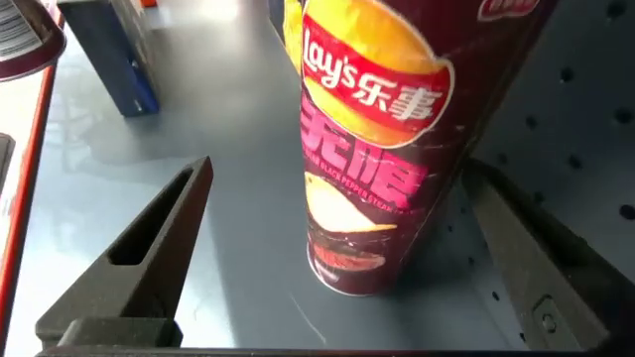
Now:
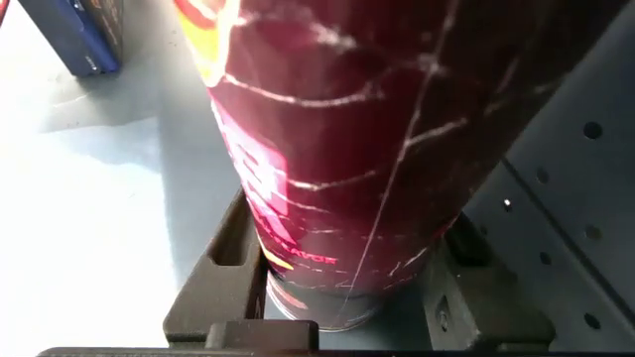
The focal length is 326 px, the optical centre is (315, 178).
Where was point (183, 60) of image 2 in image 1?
[210, 101]
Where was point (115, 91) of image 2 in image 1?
[157, 127]
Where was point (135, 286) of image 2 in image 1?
[189, 284]
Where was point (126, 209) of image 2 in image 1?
hidden
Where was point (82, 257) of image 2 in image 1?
hidden
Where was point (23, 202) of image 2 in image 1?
[92, 221]
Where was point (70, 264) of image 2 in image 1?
hidden
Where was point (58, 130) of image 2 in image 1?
[112, 161]
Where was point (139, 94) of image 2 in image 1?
[177, 130]
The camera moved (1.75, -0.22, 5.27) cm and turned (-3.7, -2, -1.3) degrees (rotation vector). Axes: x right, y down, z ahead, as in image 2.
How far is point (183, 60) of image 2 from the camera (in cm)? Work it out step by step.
In image 1: (210, 101)
Lens distortion: small
Without the rotation = (210, 101) rotated by (3.7, 2, 1.3) degrees = (223, 77)
Disparity in x = 223 - 183 = 40 px
Pixels from centre = 223 - 315 = -92 px
Depth = (focal length * move right - pixels from centre * move ahead) / disparity = (326 * 1.75 - (-92) * 5.27) / 40 = (570.5 - (-484.84)) / 40 = 1055.34 / 40 = 26.4 cm
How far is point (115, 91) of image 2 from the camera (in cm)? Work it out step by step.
In image 1: (157, 127)
Lens distortion: small
Without the rotation = (157, 127) rotated by (3.7, 2, 1.3) degrees = (170, 103)
Disparity in x = 170 - 115 = 55 px
Pixels from centre = 170 - 315 = -145 px
Depth = (focal length * move right - pixels from centre * move ahead) / disparity = (326 * 1.75 - (-145) * 5.27) / 55 = (570.5 - (-764.15)) / 55 = 1334.65 / 55 = 24.3 cm
